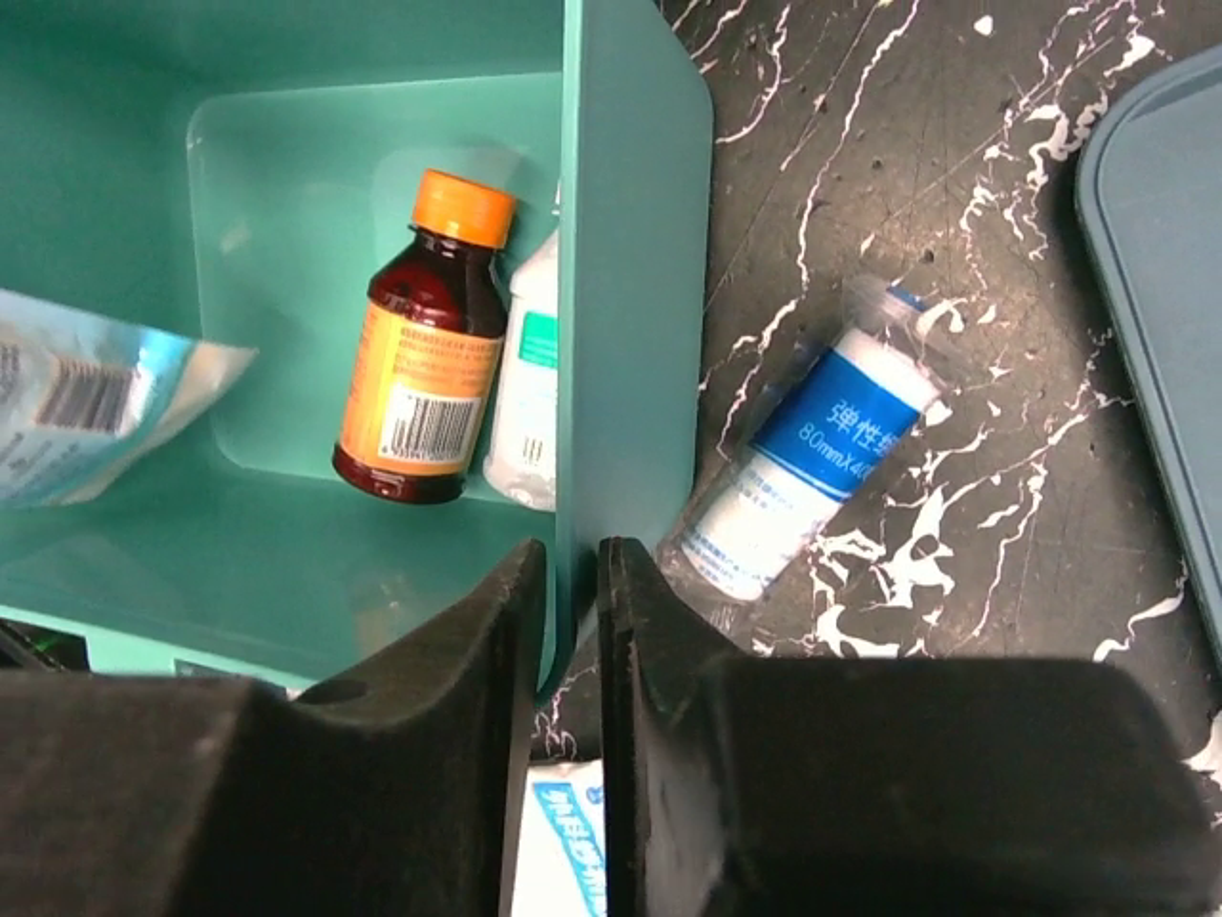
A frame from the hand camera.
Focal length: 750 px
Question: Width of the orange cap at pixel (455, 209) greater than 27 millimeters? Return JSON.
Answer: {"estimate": false}

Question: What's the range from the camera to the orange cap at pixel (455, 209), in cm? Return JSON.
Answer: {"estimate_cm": 21}

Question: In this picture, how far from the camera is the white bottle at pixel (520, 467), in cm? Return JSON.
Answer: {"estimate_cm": 21}

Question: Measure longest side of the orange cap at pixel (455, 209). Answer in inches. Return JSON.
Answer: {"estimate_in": 1}

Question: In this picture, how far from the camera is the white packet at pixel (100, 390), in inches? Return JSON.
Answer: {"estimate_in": 8}

